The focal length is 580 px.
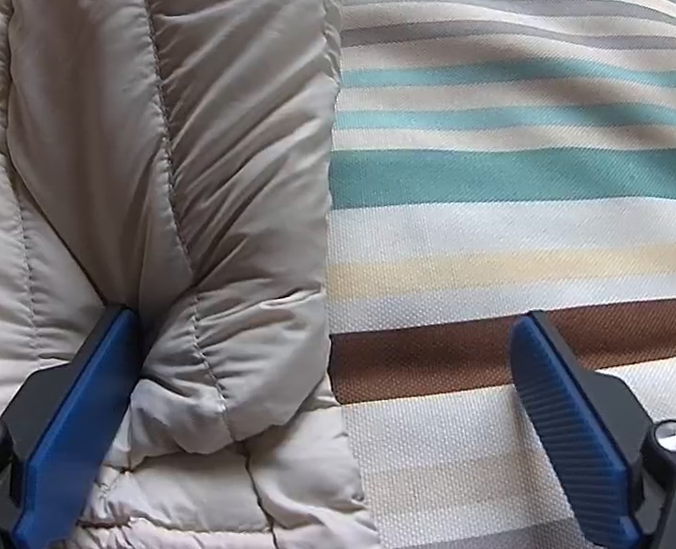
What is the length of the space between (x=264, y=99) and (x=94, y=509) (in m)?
0.09

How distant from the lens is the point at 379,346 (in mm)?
125

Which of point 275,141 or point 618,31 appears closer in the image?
point 275,141

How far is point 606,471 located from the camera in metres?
0.08

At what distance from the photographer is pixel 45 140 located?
0.11 metres

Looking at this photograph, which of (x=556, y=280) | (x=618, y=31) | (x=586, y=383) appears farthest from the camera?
(x=618, y=31)

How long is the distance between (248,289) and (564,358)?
0.06 meters

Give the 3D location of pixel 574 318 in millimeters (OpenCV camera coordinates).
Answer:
(56, 12, 131)

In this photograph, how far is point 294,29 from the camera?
11.3 cm

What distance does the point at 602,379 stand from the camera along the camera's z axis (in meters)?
0.09

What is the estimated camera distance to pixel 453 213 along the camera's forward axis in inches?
5.66

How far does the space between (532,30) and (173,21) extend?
0.410 ft

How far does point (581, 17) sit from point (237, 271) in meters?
0.16

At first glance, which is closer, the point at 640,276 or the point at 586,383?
the point at 586,383

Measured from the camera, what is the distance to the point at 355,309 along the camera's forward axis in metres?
0.13

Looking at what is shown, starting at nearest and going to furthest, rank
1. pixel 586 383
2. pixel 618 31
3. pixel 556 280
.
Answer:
pixel 586 383 → pixel 556 280 → pixel 618 31

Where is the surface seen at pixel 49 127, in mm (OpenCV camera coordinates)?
(-63, -30, 111)

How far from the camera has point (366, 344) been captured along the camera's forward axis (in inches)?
4.92

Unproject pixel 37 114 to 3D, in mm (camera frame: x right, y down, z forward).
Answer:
(-67, -33, 112)

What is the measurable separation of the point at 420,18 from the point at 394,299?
102mm

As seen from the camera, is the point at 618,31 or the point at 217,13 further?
the point at 618,31

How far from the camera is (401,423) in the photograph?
0.381 ft
